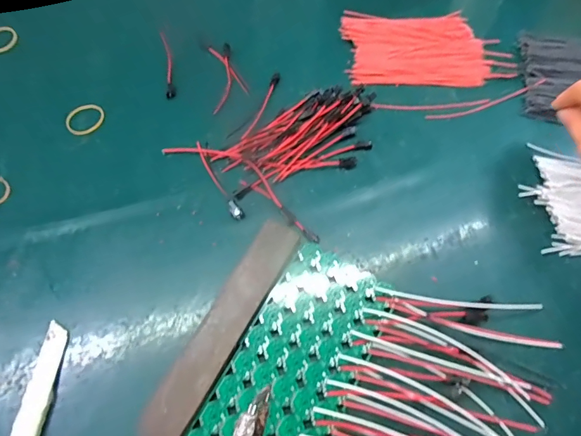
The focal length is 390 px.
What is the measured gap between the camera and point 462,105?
44.4 cm

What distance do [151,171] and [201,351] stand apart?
0.193 meters

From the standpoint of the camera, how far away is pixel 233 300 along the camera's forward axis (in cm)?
33.5

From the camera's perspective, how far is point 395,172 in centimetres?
40.2

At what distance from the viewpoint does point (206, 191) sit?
396 millimetres

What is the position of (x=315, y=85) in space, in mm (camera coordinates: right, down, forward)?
(28, -152, 452)

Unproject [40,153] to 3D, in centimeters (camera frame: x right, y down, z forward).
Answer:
(-26.1, -6.8, 41.2)

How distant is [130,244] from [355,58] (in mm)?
328

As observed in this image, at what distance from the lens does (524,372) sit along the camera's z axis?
32.2 centimetres

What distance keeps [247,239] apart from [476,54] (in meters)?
0.346

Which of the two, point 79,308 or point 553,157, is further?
point 553,157

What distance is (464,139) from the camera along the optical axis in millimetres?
423

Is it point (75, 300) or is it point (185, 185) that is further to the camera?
point (185, 185)

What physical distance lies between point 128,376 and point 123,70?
331mm

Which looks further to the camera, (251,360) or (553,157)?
(553,157)

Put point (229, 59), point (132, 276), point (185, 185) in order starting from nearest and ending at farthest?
point (132, 276) → point (185, 185) → point (229, 59)

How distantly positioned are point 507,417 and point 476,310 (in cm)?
8.2

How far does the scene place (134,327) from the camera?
13.50 inches

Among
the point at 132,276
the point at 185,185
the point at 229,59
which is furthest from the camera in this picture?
the point at 229,59

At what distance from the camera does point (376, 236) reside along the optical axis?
378mm

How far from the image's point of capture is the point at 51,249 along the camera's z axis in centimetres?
36.5

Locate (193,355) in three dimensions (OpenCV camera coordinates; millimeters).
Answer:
(-79, 112, 321)

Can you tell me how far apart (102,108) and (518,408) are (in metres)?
0.489
